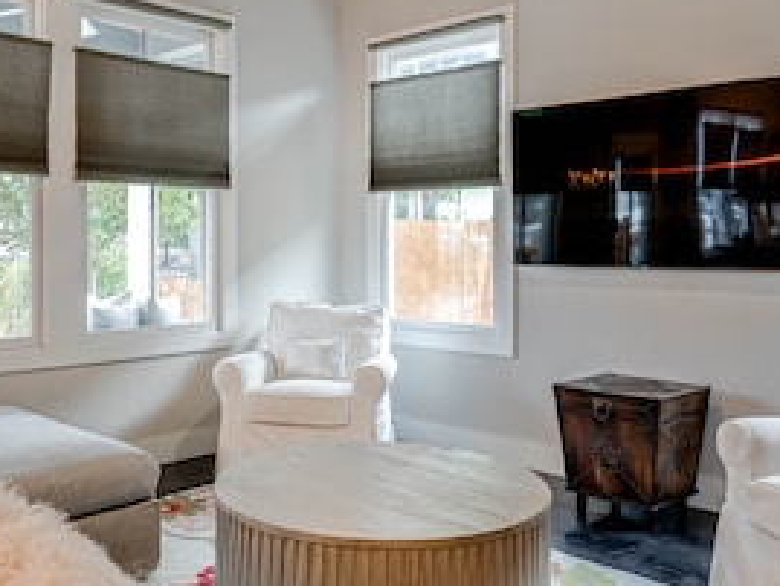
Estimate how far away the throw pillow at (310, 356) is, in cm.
445.9
